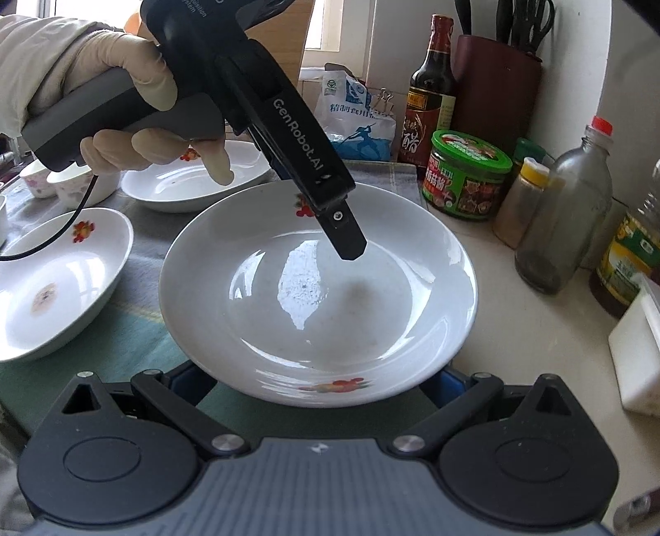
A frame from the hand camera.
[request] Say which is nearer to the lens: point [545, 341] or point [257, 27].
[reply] point [545, 341]
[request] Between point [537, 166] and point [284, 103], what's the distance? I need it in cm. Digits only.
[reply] 28.3
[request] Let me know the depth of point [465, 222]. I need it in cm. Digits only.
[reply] 32.2
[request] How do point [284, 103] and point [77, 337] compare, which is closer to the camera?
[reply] point [284, 103]
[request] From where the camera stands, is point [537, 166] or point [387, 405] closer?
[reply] point [387, 405]
